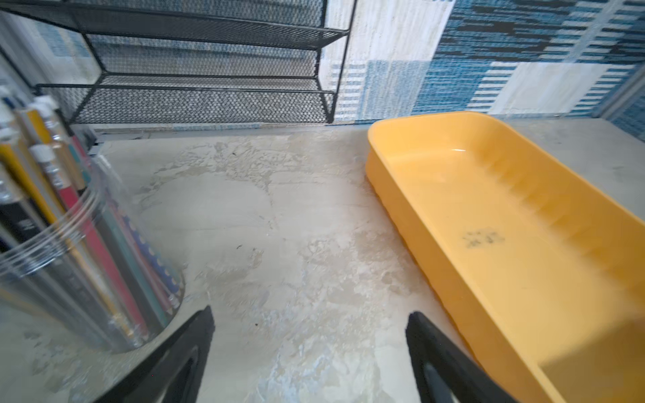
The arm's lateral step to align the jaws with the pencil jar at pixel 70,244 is 5 inches to the left.
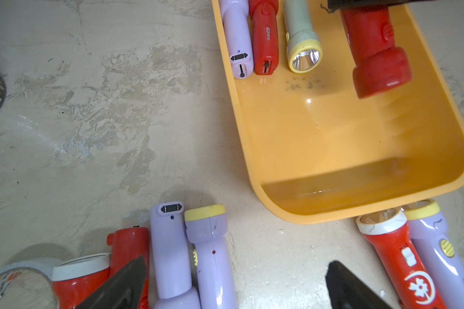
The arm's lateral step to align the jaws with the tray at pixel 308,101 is 4 inches to the right.
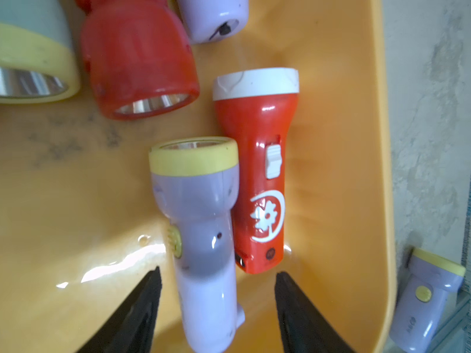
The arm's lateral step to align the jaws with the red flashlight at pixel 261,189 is 1 inch to the right.
